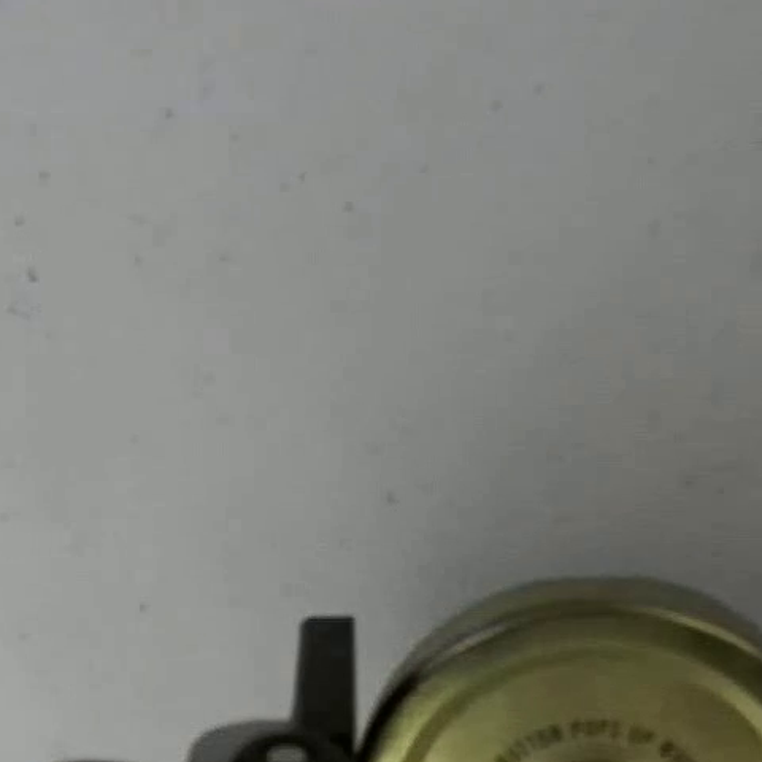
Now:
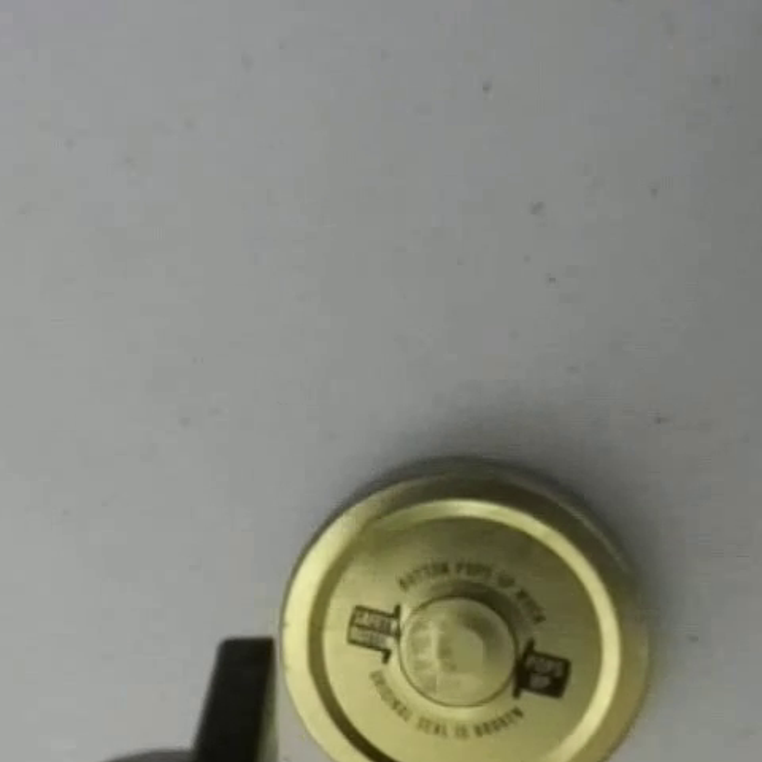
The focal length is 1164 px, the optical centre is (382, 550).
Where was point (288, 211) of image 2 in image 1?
[528, 267]
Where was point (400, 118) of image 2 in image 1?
[664, 169]
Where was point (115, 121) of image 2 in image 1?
[336, 161]
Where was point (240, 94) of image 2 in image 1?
[483, 137]
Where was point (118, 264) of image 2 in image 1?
[326, 320]
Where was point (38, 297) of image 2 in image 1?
[229, 355]
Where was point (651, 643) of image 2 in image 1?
out of view
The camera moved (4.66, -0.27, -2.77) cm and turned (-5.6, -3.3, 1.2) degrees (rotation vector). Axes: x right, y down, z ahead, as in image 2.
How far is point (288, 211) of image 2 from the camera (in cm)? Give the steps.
Same point in image 1: (528, 267)
Lens distortion: small
Corrected for the turn = (528, 267) rotated by (5.6, 3.3, -1.2) degrees = (595, 136)
Disparity in x = 595 - 288 = 307 px
Pixels from centre = 595 - 382 = 213 px
Depth = (focal length * move right - pixels from centre * move ahead) / disparity = (1164 * 4.66 - 213 * (-2.77)) / 307 = (5424.24 - (-590.01)) / 307 = 6014.25 / 307 = 19.6 cm
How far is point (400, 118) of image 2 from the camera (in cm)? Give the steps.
Same point in image 1: (664, 169)
Lens distortion: small
Corrected for the turn = (664, 169) rotated by (5.6, 3.3, -1.2) degrees = (739, 24)
Disparity in x = 739 - 400 = 339 px
Pixels from centre = 739 - 382 = 357 px
Depth = (focal length * move right - pixels from centre * move ahead) / disparity = (1164 * 4.66 - 357 * (-2.77)) / 339 = (5424.24 - (-988.89)) / 339 = 6413.13 / 339 = 18.9 cm
